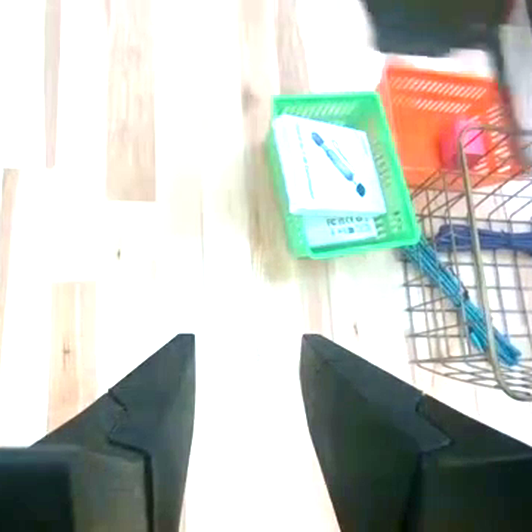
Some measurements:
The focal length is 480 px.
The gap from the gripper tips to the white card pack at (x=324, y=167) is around 33.7 cm.
